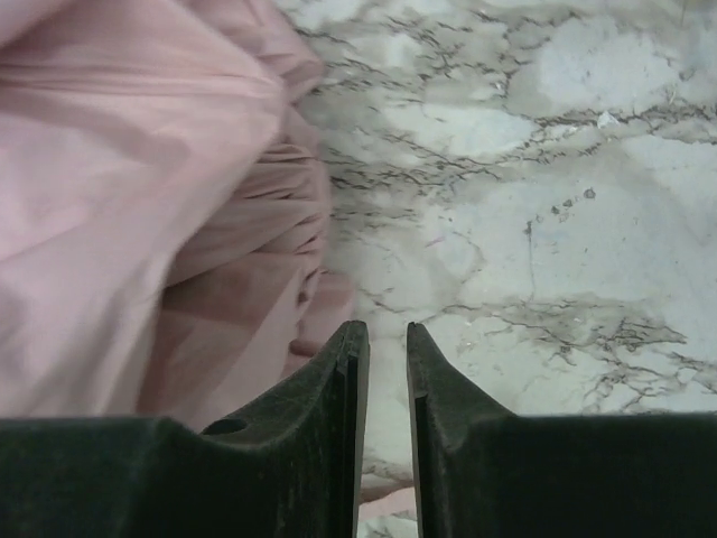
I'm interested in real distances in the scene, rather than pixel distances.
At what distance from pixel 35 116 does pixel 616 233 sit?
0.891 feet

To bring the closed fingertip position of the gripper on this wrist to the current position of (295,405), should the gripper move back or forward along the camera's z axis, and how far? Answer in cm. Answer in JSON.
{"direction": "back", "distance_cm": 6.4}

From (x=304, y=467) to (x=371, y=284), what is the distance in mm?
207

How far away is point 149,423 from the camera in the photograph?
0.115 feet

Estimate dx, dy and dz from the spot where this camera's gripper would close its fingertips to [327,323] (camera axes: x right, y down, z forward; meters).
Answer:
(-0.025, 0.010, 0.117)

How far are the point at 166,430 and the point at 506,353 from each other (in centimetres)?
25.5

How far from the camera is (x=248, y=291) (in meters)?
0.24

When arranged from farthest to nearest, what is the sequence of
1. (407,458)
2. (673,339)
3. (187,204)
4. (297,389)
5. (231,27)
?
1. (407,458)
2. (673,339)
3. (231,27)
4. (187,204)
5. (297,389)

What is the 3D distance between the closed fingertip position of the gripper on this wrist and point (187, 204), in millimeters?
98

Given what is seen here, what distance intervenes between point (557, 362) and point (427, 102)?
0.16m

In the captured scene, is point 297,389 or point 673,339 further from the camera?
point 673,339

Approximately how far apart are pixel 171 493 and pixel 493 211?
235mm

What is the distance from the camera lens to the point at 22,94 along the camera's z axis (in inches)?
8.15

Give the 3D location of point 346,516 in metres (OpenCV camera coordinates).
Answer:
(-0.002, 0.051, 0.100)

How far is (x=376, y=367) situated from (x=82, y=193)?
6.55 inches

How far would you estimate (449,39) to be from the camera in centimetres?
23.4

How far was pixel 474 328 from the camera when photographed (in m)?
0.27

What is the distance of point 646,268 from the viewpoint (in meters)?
0.25

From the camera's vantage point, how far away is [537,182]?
9.62 inches

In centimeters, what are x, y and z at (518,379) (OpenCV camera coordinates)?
(9.2, 6.3, 27.1)

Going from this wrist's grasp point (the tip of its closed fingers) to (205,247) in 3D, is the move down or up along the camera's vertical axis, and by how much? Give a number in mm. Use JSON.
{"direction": "up", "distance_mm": 30}

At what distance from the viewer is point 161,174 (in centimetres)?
20.0

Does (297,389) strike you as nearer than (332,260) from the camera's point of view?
Yes

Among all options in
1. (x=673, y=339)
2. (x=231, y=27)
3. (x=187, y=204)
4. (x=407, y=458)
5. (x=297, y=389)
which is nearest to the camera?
(x=297, y=389)

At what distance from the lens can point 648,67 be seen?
22.5cm

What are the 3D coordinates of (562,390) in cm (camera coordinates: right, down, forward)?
(11.8, 7.0, 26.9)

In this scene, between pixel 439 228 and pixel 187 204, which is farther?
pixel 439 228
